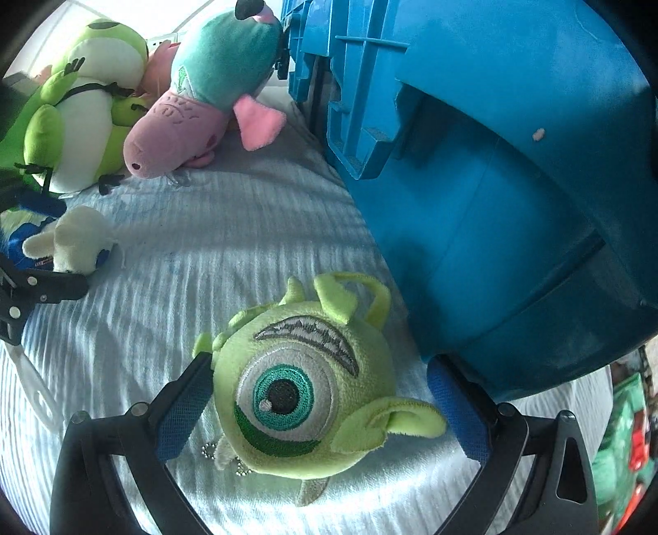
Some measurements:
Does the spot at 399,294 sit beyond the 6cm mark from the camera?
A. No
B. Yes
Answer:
B.
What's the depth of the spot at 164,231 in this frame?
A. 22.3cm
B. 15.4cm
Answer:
B.
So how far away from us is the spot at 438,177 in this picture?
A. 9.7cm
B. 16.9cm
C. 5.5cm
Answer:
A.
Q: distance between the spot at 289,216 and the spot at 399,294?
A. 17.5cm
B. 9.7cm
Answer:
B.
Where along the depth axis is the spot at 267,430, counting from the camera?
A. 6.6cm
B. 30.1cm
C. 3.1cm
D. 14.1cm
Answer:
A.
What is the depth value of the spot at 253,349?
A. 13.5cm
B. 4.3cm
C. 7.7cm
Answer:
C.
